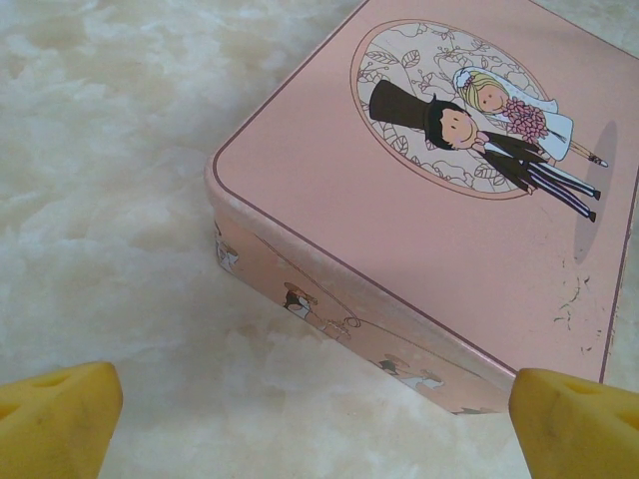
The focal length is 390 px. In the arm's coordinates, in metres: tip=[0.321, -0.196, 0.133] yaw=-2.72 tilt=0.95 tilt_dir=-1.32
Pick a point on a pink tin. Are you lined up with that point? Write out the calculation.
Pink tin: pixel (426, 195)
Going straight down, the gripper lands at: (259, 416)
Gap right in the picture ≈ 0.056 m
Gap up in the picture ≈ 0.084 m
Picture right, in the arm's axes = (cos(yaw), sin(yaw)) = (cos(-2.72), sin(-2.72)) = (-0.912, -0.409)
Picture up, in the arm's axes = (-sin(yaw), cos(yaw)) = (0.409, -0.912)
Move = gap right × picture right + gap up × picture up = 0.056 × (-0.912, -0.409) + 0.084 × (0.409, -0.912) = (-0.017, -0.100) m
Goal = tip + move = (0.321, -0.196) + (-0.017, -0.100) = (0.304, -0.296) m
Distance to move = √((-0.017)² + (-0.100)²) = 0.101 m
Lined up (within 0.02 m)? 0.101 ≥ 0.02, so no
